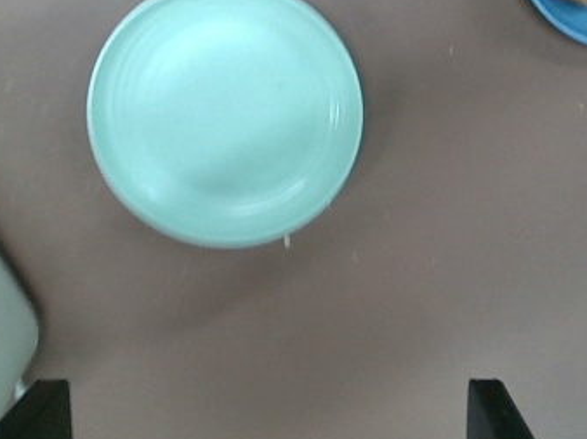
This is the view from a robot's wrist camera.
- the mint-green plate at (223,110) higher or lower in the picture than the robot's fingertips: higher
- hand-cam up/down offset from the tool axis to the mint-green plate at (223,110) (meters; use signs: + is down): -0.05
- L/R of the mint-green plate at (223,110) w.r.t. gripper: left
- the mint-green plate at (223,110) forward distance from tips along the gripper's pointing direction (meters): 0.35
